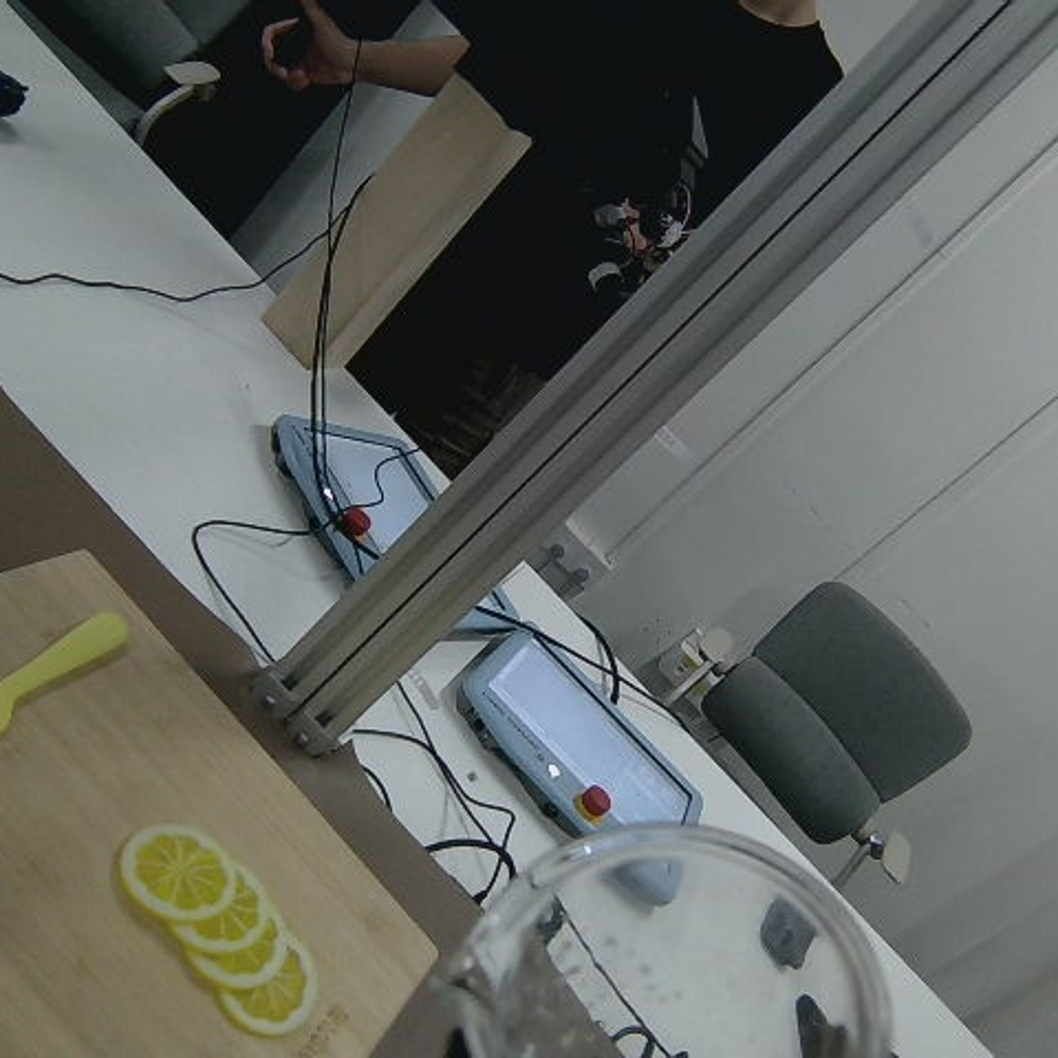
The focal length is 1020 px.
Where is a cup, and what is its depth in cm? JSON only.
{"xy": [754, 964], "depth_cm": 21.8}
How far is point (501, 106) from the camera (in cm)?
118.0
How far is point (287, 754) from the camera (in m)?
0.64
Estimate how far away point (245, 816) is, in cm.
57.4
